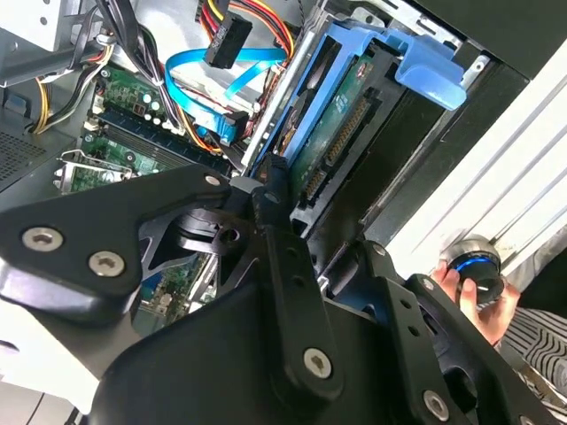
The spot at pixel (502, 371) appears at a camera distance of 9 centimeters.
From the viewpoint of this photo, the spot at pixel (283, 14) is 31 centimeters away.
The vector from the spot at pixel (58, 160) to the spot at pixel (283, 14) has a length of 26 centimeters.
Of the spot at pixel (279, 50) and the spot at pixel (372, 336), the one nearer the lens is the spot at pixel (372, 336).
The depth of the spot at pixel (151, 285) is 44 centimeters.
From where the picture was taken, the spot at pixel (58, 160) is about 34 centimeters away.
